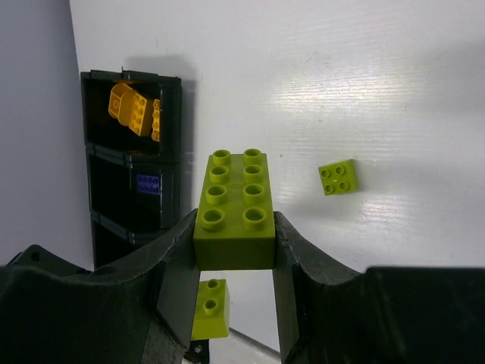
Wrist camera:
> Can the hand, opened 1 cm, get around the long lime-green eight-stud plastic brick at <235, 224>? Reply YES or NO.
NO
> I want the one farther from the camera, the small lime-green brick at <211, 318> or the long lime-green eight-stud plastic brick at <235, 224>.
small lime-green brick
> how far is it the small lime-green brick at <211, 318> to the long lime-green eight-stud plastic brick at <235, 224>
(in cm) No need to be exact. Number only.
9
